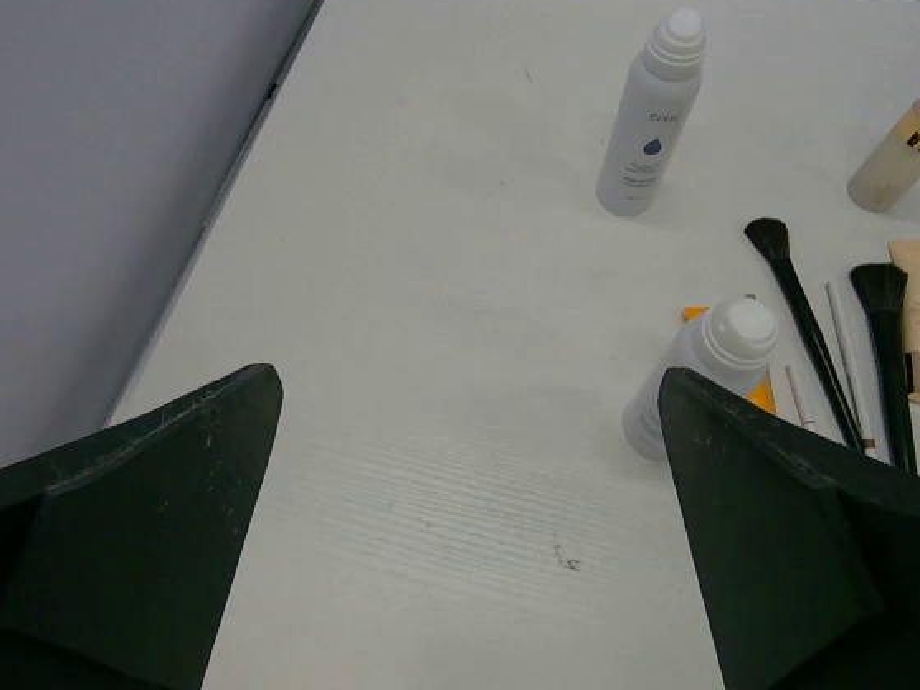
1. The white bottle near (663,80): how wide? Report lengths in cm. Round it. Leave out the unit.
4
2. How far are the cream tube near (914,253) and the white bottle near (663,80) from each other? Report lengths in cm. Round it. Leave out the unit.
25
